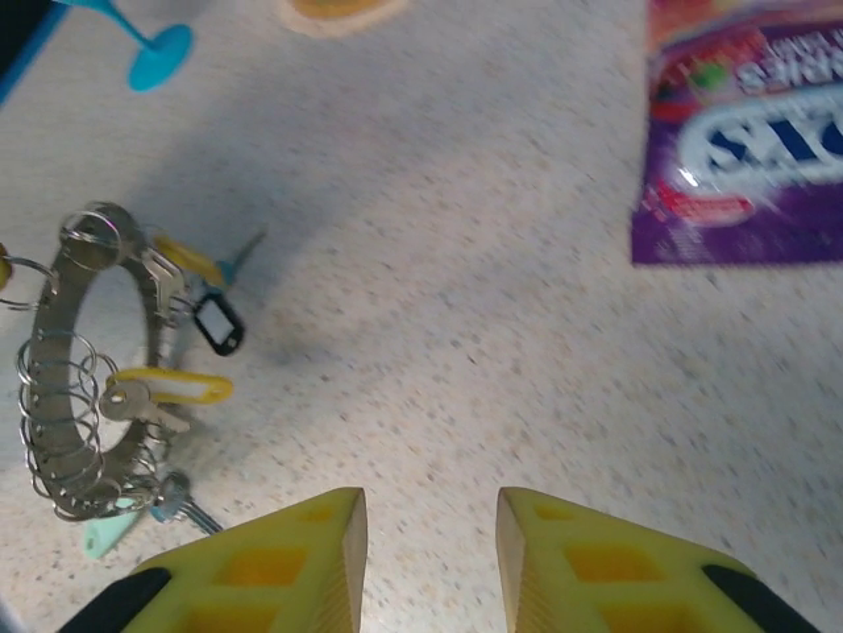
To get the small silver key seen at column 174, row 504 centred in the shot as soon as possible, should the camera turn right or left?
left
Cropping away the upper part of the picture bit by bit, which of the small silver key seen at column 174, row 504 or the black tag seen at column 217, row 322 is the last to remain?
the small silver key
